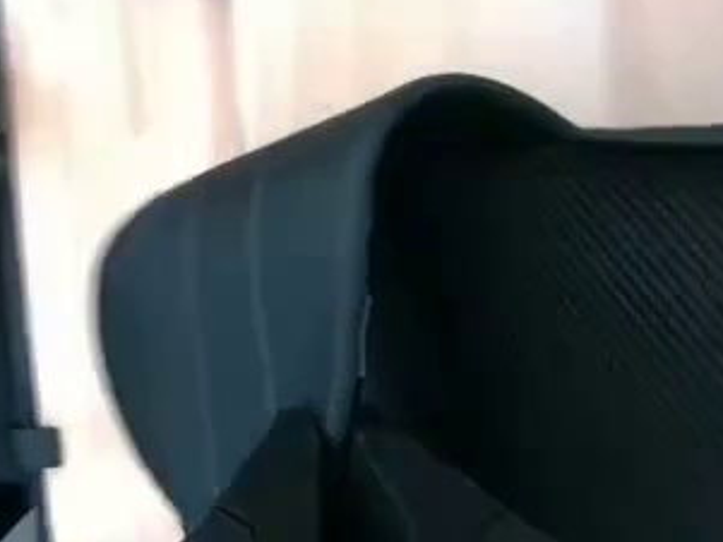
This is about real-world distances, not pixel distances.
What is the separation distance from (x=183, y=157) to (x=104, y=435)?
0.178 metres

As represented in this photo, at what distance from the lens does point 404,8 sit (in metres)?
0.339

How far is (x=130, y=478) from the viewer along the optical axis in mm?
440

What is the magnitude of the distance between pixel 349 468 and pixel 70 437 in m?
0.428

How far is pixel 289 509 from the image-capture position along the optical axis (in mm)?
72

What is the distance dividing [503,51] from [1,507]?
84.1 centimetres

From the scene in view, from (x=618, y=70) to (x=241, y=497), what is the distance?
266mm

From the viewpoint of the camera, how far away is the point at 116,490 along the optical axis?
1.467 ft

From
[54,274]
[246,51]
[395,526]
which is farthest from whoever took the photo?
[54,274]

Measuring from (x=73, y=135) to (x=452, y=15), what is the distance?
0.241m

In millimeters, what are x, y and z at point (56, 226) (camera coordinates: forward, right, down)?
(461, -190, -28)

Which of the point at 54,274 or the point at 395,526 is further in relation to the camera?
the point at 54,274

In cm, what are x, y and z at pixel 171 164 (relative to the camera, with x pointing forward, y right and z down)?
(41.0, -10.3, -5.7)

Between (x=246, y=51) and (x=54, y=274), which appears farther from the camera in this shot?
(x=54, y=274)

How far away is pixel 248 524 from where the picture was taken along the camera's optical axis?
0.224ft

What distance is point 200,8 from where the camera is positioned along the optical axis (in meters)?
0.394

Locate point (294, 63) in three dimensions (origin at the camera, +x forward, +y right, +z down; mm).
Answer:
(368, -33, -98)

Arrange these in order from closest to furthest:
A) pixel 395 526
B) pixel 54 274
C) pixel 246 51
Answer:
pixel 395 526
pixel 246 51
pixel 54 274

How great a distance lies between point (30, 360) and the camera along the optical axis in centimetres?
48.3

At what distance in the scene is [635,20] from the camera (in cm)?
29.6

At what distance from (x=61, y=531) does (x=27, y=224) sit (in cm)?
20.2

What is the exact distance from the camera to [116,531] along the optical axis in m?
0.449
